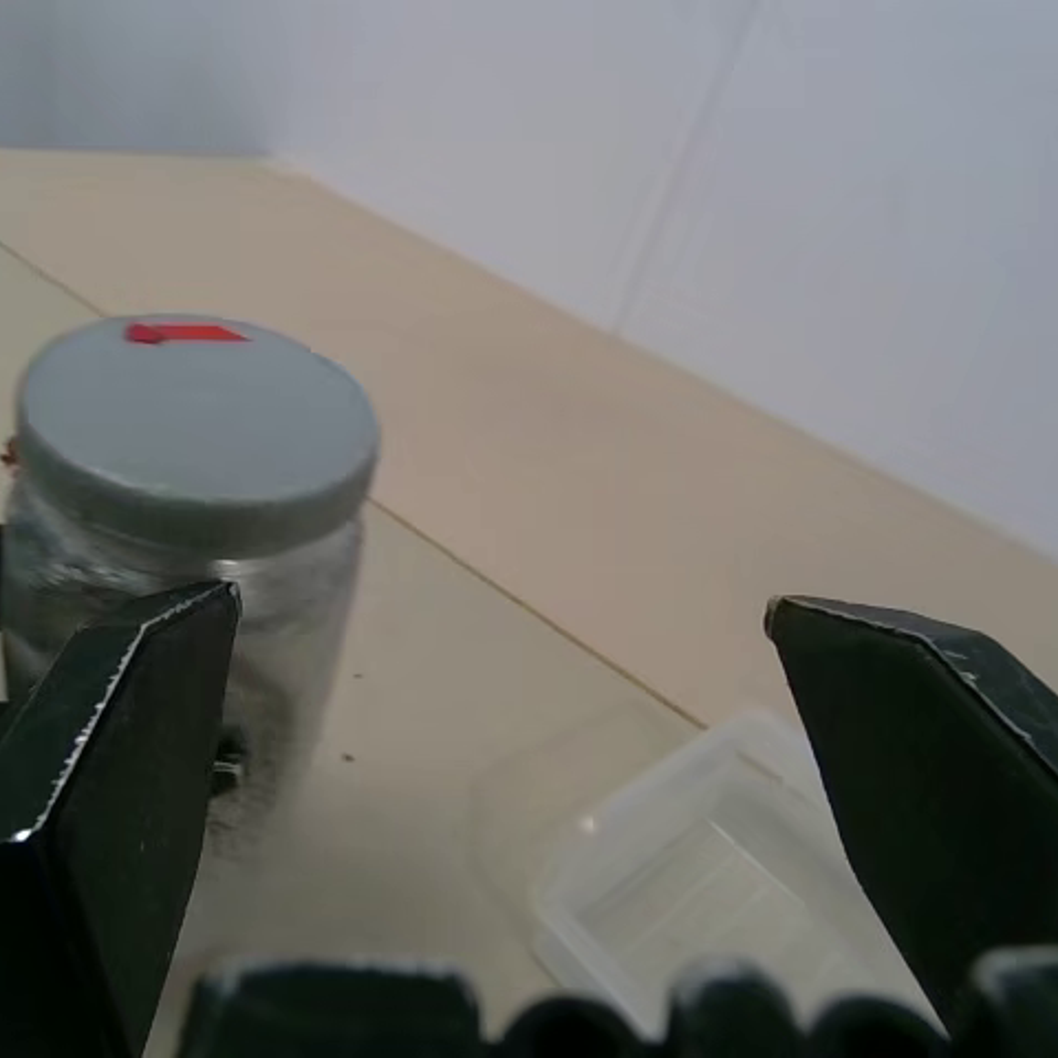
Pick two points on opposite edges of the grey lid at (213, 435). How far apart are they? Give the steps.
Actual size ≈ 5.0 cm
Edges: (20, 389), (371, 474)
Size in pixels = √((371 − 20)² + (474 − 389)²) = 361 px
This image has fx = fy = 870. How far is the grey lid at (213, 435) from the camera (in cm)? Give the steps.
Distance = focal length × actual size ÷ size in pixels = 870 × 5.0 ÷ 361 = 12.0 cm
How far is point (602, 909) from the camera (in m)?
0.243
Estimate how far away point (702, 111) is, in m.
0.617
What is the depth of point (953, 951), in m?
0.071
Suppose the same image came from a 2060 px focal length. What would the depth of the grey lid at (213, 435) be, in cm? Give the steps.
Distance = focal length × actual size ÷ size in pixels = 2060 × 5.0 ÷ 361 = 28.5 cm
